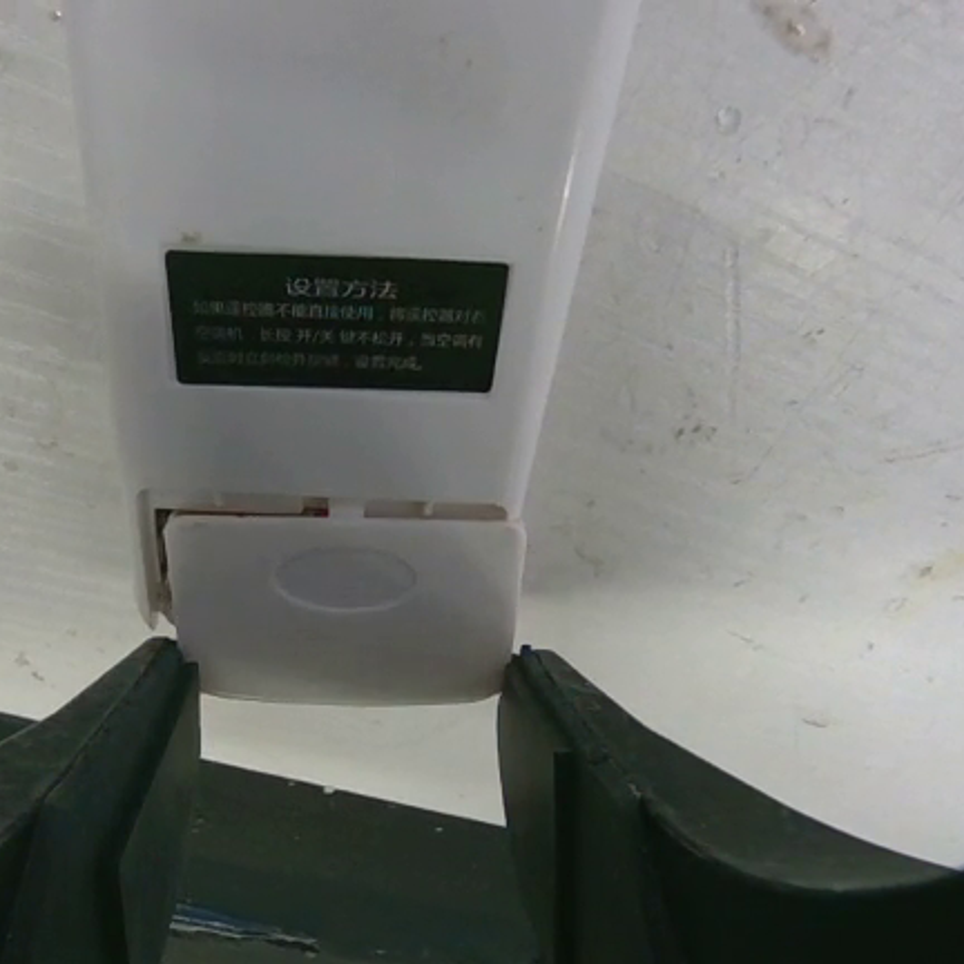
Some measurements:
Based on the photo, the length of the dark sticker at (286, 322) is estimated at 3.7 cm.
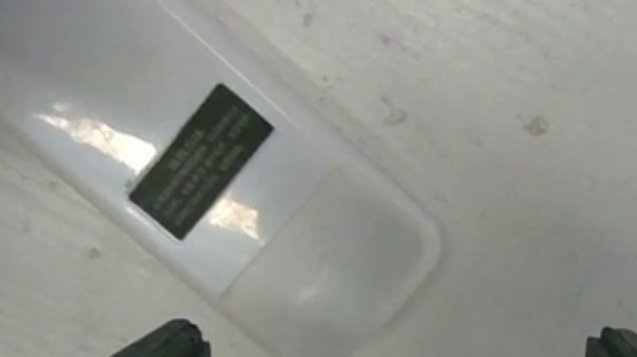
Based on the photo, the length of the black label at (183, 183) is estimated at 3.6 cm.
